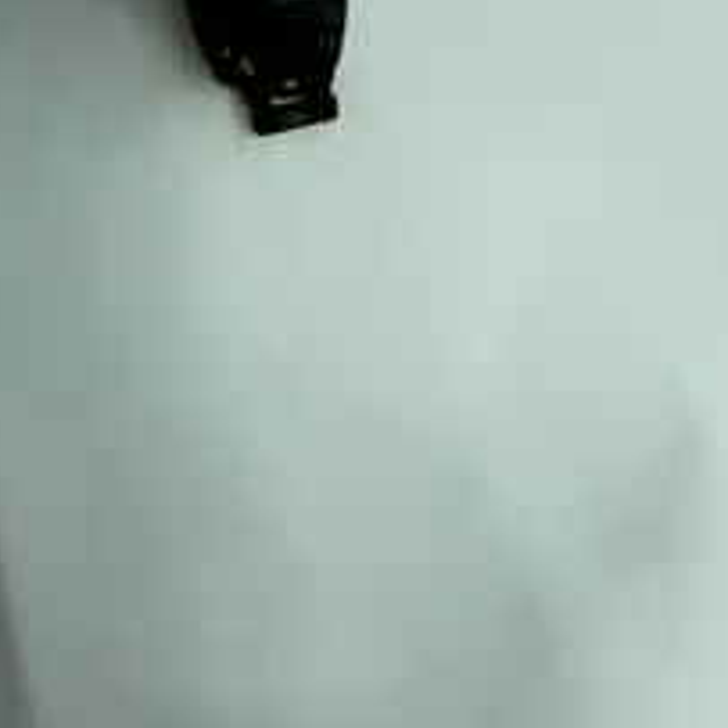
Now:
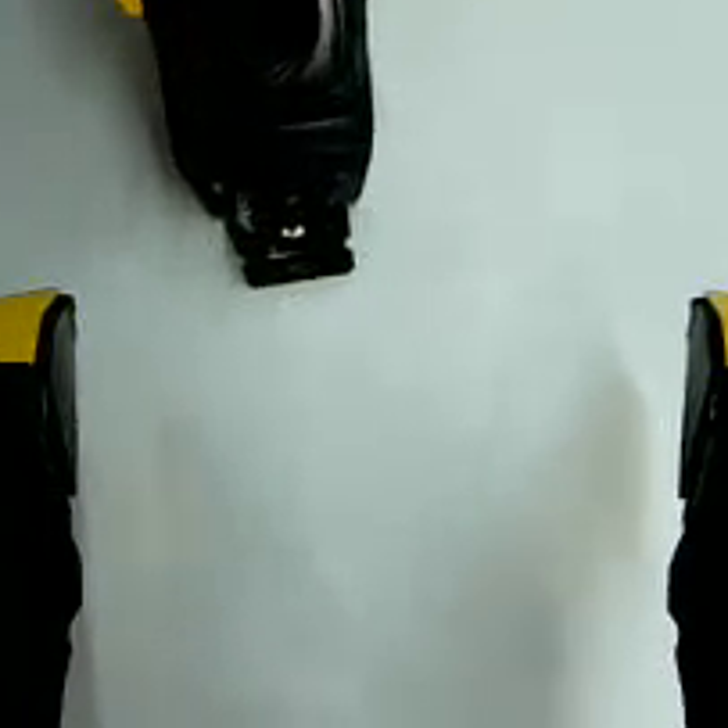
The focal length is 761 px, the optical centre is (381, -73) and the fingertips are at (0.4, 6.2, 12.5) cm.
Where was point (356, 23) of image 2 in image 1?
out of view
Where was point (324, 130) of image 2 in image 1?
out of view
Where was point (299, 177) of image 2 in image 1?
[288, 42]
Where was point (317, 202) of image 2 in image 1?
[304, 58]
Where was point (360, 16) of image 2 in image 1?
out of view
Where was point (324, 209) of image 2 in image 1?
[310, 60]
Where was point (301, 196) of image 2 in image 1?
[290, 57]
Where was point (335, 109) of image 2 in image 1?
out of view
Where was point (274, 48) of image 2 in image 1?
out of view
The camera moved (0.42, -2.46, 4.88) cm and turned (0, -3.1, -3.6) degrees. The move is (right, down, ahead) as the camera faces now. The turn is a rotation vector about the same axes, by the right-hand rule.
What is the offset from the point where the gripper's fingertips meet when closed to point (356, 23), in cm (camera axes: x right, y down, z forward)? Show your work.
Same point in image 1: out of view, so can't triangulate
Depth ≈ 14.8 cm
Right of the camera = (x − centre x) × depth / focal length = (356 − 381) × 14.8 / 761 = -0.5 cm
Down from the camera = (y − centre y) × depth / focal length = (23 − (-73)) × 14.8 / 761 = 1.9 cm
Offset = (right, down, depth) − fingertips = (-0.5, 1.9, 14.8) − (0.4, 6.2, 12.5) = (-0.9, -4.3, 2.3) cm
Between the fingers? no
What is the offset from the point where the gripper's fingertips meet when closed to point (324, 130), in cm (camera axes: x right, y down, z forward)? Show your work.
Same point in image 1: out of view, so can't triangulate
Depth ≈ 15.2 cm
Right of the camera ≈ -1.2 cm
Down from the camera ≈ 4.2 cm
Offset = (right, down, depth) − fingertips = (-1.2, 4.2, 15.2) − (0.4, 6.2, 12.5) = (-1.6, -2.0, 2.7) cm
Between the fingers? no
